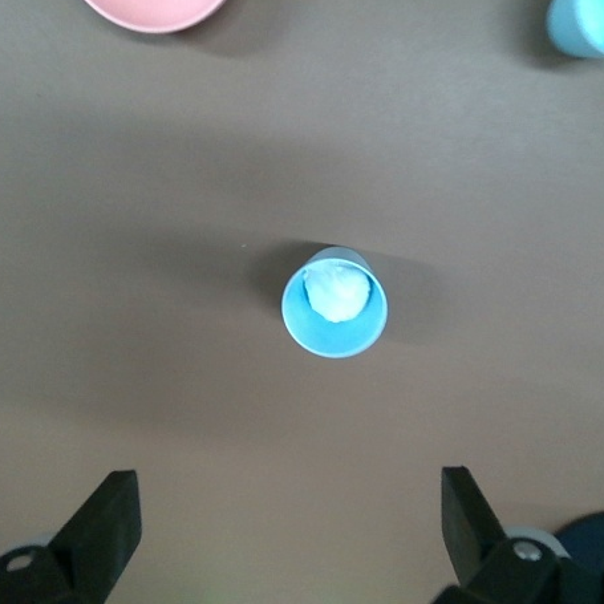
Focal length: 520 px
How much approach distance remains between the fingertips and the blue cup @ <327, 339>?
245 millimeters
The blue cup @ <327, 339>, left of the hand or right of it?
Right
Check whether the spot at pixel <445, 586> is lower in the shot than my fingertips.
Yes
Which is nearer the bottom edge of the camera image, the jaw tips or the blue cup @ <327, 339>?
The jaw tips
